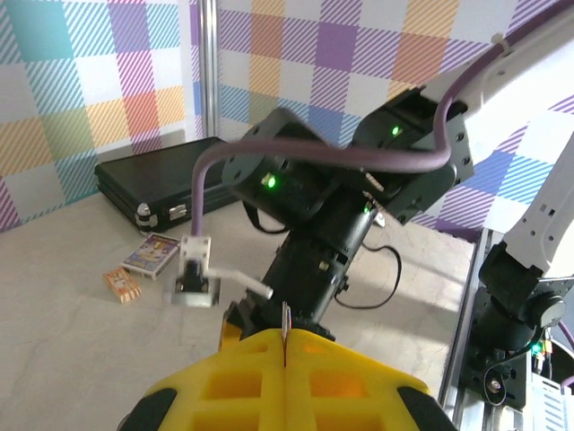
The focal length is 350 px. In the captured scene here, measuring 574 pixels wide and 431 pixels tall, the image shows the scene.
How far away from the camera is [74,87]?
0.656m

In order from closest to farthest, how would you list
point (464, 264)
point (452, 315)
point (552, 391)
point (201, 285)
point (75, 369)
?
point (201, 285)
point (75, 369)
point (552, 391)
point (452, 315)
point (464, 264)

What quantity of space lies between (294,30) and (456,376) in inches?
28.59

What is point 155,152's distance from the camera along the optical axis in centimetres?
75.9

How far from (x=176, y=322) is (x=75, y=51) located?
52.8cm

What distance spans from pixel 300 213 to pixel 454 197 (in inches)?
24.24

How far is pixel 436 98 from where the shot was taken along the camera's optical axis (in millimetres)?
260

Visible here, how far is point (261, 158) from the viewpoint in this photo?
223mm

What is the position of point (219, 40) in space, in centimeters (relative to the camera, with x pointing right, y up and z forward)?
(-15.9, 44.5, 88.7)

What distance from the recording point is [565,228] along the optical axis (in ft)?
1.156

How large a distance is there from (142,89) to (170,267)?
45.2 centimetres

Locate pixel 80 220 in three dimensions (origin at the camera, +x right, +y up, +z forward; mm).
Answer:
(-373, -7, 646)

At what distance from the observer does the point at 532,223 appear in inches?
15.18

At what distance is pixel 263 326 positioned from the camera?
9.55 inches

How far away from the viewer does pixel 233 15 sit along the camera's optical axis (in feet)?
2.748

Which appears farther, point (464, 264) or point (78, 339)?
point (464, 264)
